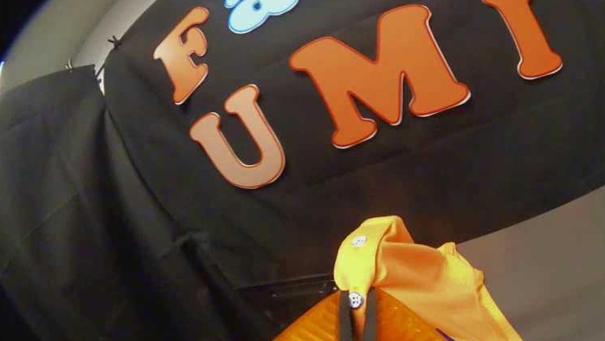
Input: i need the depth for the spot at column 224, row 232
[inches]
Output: 32.5 in
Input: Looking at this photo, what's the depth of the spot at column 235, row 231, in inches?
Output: 32.1 in
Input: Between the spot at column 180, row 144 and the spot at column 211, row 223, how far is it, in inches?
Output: 12.3 in
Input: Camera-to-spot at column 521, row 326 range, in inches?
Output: 6.0 in
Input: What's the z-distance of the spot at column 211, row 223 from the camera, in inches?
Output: 32.6 in
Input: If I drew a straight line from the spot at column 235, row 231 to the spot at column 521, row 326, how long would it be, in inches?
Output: 31.7 in
